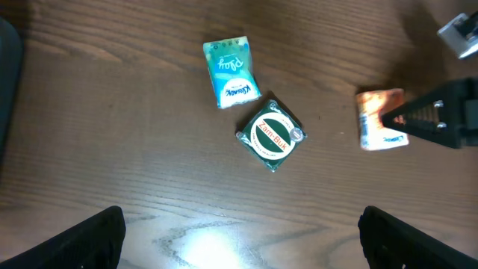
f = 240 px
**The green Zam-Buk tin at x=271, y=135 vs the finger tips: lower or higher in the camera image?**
Higher.

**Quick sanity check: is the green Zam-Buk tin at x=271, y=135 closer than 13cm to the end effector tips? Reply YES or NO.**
NO.

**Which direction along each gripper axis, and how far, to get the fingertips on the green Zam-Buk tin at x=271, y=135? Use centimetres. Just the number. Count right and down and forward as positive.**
3.6, 5.6, 19.0

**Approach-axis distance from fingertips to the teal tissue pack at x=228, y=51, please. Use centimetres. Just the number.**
21.7

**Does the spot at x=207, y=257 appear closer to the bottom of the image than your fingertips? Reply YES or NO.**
YES.

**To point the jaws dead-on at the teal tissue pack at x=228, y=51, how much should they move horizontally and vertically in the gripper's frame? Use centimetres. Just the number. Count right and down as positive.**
-1.5, -3.6

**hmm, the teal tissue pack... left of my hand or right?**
left

